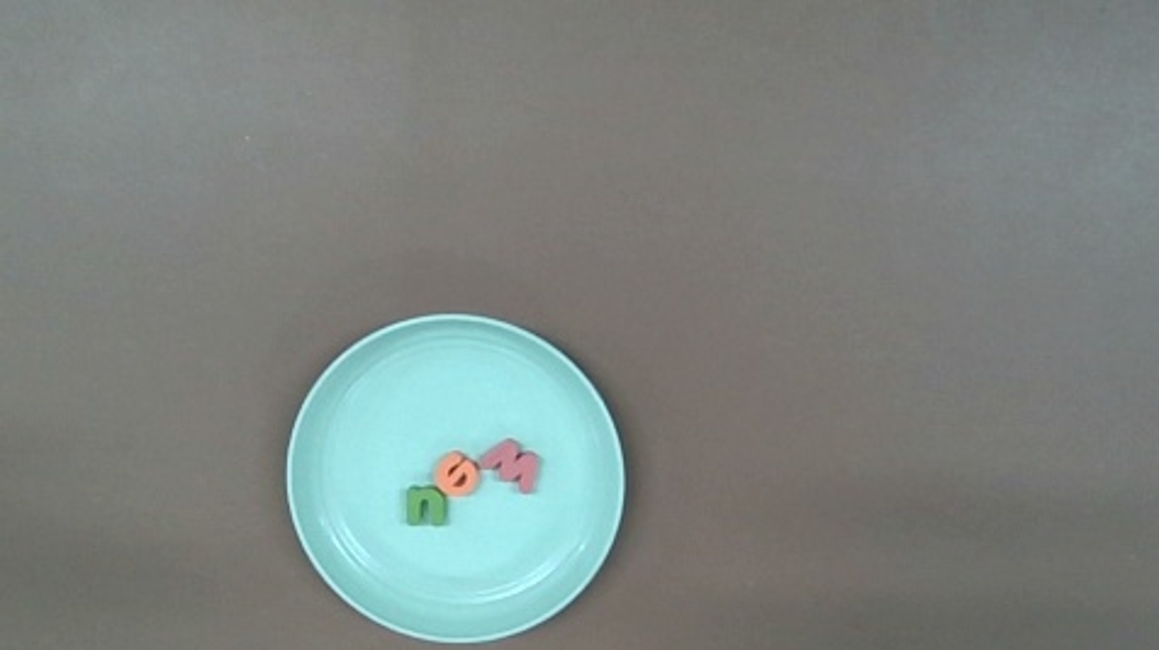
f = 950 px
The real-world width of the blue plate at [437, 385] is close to 19.8 cm.
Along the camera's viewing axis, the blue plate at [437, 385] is 55.9 cm out.
